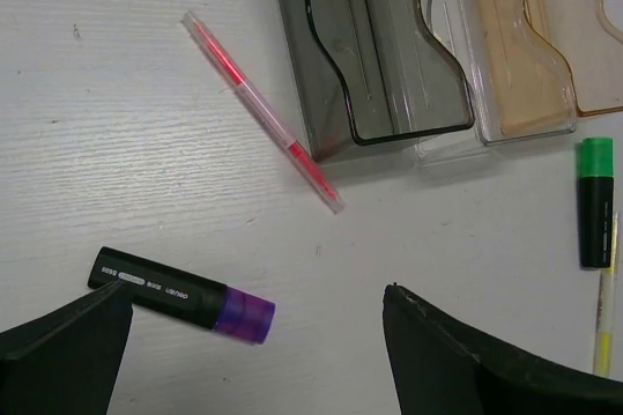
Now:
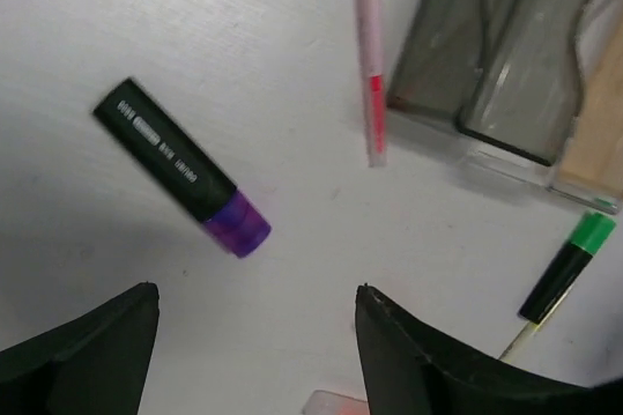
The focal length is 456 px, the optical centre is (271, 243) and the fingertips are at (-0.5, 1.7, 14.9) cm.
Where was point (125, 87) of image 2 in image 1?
[101, 256]
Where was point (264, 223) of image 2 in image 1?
[266, 303]
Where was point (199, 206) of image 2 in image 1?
[200, 315]
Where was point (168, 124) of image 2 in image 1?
[144, 265]
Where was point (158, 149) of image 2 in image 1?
[147, 286]
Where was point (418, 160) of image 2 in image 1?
[376, 186]
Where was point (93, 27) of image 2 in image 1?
[62, 228]
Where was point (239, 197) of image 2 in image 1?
[232, 292]
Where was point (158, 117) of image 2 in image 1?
[135, 263]
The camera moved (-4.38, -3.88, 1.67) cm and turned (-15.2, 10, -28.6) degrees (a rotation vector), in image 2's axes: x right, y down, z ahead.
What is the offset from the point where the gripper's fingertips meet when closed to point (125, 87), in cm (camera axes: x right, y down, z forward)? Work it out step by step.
Match in image 1: (101, 256)
Lens distortion: small
Without the rotation = (101, 256) rotated by (15.2, -10, 28.6) degrees = (43, 15)
Disparity in x = 43 - 125 = -82 px
Pixels from centre = 43 - 271 = -228 px
Depth = (focal length * move right - pixels from centre * move ahead) / disparity = (456 * (-4.38) - (-228) * 1.67) / (-82) = (-1997.28 - (-380.76)) / (-82) = -1616.52 / (-82) = 19.7 cm
Right of the camera = (x - centre x) * depth / focal length = (125 - 271) * 19.7 / 456 = -6.3 cm
Down from the camera = (y - centre y) * depth / focal length = (87 - 243) * 19.7 / 456 = -6.7 cm
Offset = (right, down, depth) - fingertips = (-6.3, -6.7, 19.7) - (-0.5, 1.7, 14.9) = (-5.8, -8.4, 4.8) cm
If I closed now, would that point be between the fingertips? no
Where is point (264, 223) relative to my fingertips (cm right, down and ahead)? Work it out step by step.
Match in image 1: (266, 303)
Lens distortion: small
Without the rotation = (266, 303) rotated by (15.2, -10, 28.6) degrees = (189, 156)
Disparity in x = 189 - 264 = -75 px
Pixels from centre = 189 - 271 = -82 px
Depth = (focal length * move right - pixels from centre * move ahead) / disparity = (456 * (-4.38) - (-82) * 1.67) / (-75) = (-1997.28 - (-136.94)) / (-75) = -1860.34 / (-75) = 24.8 cm
Right of the camera = (x - centre x) * depth / focal length = (264 - 271) * 24.8 / 456 = -0.4 cm
Down from the camera = (y - centre y) * depth / focal length = (223 - 243) * 24.8 / 456 = -1.1 cm
Offset = (right, down, depth) - fingertips = (-0.4, -1.1, 24.8) - (-0.5, 1.7, 14.9) = (0.1, -2.8, 9.9) cm
If I closed now, would that point be between the fingertips? no
